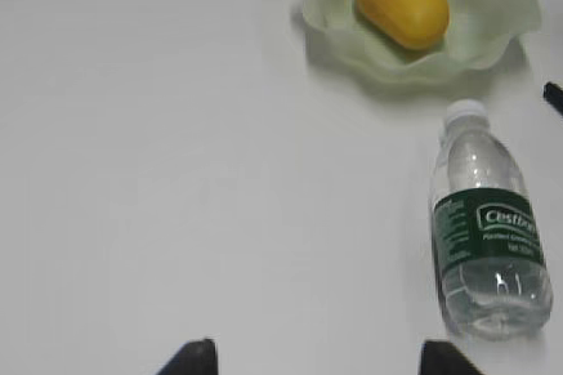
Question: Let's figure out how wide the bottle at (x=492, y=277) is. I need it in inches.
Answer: I'd say 2.3 inches.

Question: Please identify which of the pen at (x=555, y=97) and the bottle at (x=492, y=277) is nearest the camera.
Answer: The bottle is closer.

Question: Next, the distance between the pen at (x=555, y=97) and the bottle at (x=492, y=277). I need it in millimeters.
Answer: 232 millimeters

